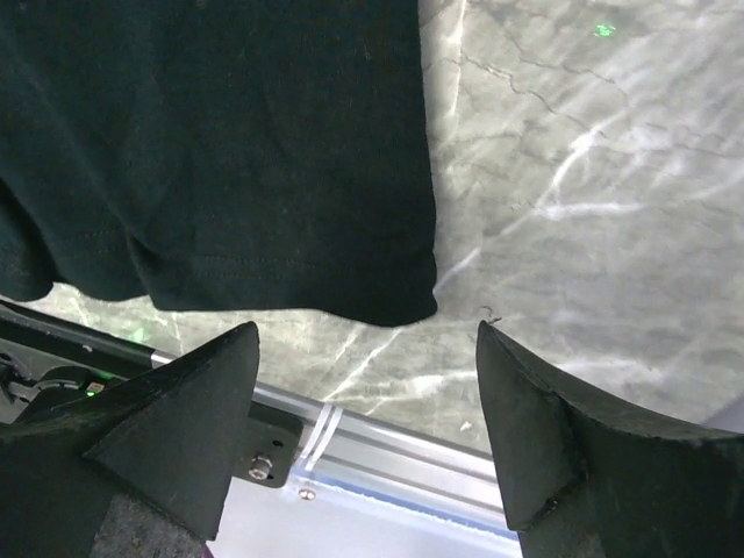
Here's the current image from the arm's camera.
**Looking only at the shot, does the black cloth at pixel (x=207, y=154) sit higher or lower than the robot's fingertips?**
higher

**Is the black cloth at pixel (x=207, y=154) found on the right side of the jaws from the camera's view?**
no

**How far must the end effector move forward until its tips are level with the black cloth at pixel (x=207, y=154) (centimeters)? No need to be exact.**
3 cm

